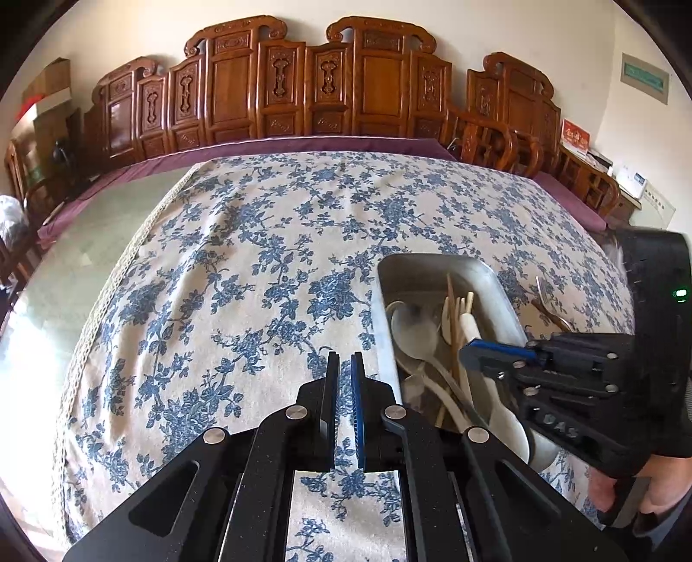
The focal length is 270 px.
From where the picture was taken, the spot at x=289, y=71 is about 34.6 in away.
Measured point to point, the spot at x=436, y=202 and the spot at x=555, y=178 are 52.7 in apart.
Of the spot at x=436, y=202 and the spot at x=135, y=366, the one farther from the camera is the spot at x=436, y=202.
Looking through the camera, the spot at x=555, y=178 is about 42.5 in away.
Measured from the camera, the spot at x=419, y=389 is 7.8 in away.
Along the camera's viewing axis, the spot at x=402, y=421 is 3.0 in out.
